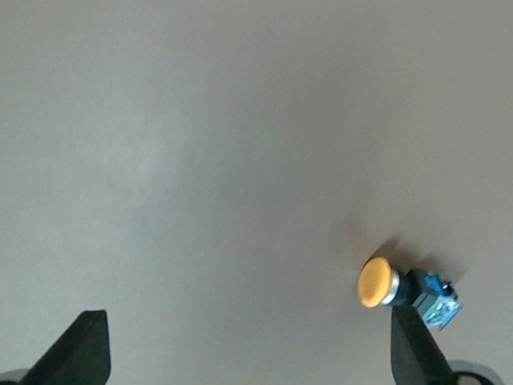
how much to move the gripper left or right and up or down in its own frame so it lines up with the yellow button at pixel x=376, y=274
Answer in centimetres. right by 8.3cm, down by 6.3cm
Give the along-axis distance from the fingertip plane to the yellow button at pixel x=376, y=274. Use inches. 8.2in
